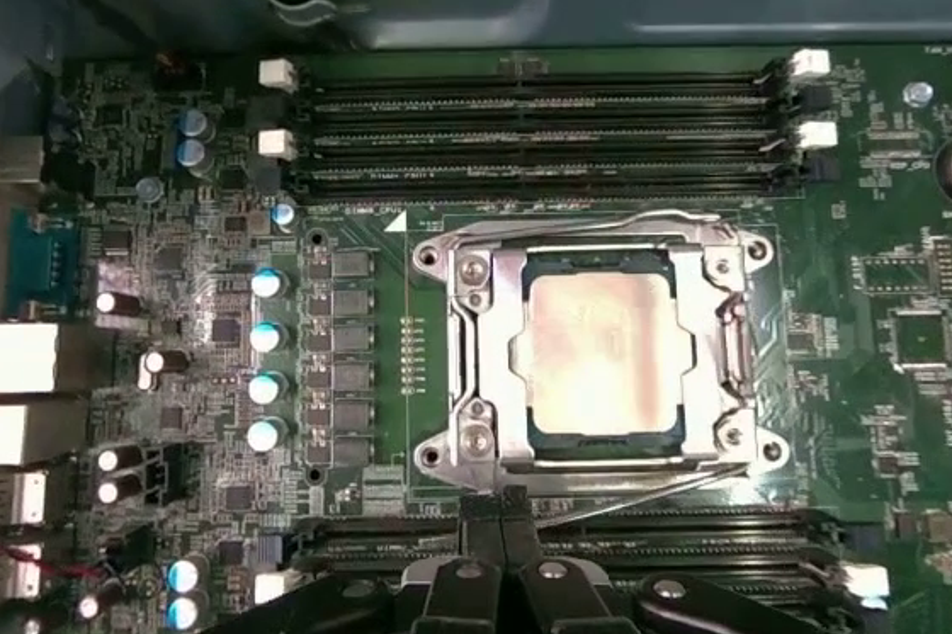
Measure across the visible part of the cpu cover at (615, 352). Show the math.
Real size ~ 8.2 cm
Edges: (450, 363), (748, 344)
Apparent size = sqrt((748 - 450)**2 + (363 - 344)**2) = 299 px
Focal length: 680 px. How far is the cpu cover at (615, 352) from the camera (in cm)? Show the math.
Distance from the camera = focal length * real size / apparent size = 680 * 8.2 / 299 = 18.6 cm
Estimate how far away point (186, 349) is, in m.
0.19
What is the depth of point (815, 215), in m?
0.19
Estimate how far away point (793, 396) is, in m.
0.19
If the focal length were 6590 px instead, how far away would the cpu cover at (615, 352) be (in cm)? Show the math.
Distance from the camera = focal length * real size / apparent size = 6590 * 8.2 / 299 = 180.7 cm
